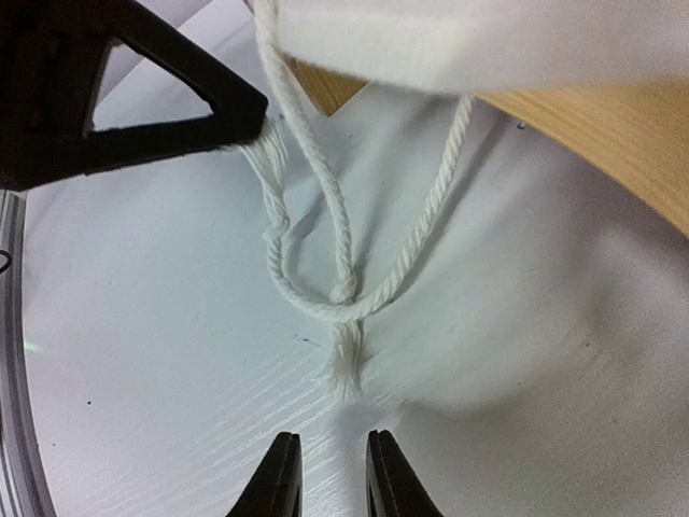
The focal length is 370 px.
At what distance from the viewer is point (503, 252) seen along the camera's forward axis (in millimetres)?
116

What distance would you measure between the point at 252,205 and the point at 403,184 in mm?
70

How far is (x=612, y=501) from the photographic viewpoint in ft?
0.240

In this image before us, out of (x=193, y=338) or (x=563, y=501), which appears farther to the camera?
(x=193, y=338)

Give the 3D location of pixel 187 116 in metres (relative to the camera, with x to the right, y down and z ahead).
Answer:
(-0.100, -0.096, 0.223)

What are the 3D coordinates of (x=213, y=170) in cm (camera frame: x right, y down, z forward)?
(-6.6, -4.8, 18.8)

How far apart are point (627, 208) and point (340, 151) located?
119 mm

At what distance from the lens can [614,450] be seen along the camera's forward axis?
7.9cm

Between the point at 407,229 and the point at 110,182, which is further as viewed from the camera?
the point at 110,182

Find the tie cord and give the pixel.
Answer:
(345, 292)

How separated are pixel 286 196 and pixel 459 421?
0.374ft

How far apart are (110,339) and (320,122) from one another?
0.161 m

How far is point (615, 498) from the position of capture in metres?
0.073

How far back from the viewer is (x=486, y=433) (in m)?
0.098

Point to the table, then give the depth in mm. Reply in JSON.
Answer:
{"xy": [130, 357], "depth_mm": 163}

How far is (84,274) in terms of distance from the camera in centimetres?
20.8

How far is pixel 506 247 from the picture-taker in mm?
117

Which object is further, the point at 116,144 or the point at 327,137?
the point at 327,137

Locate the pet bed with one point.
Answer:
[614,141]

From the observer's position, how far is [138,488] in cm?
13.4
